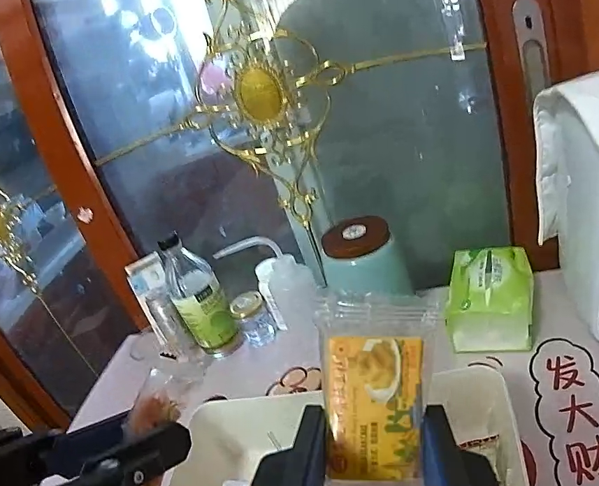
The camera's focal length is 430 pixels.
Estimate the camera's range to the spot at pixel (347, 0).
Approximately 46.7 cm.

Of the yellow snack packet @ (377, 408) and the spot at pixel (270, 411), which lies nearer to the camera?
The yellow snack packet @ (377, 408).

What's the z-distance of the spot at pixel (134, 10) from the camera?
Approximately 51.1 cm.

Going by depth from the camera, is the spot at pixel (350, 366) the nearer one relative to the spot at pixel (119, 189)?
Yes.

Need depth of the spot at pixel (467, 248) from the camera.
Approximately 60.6 cm.

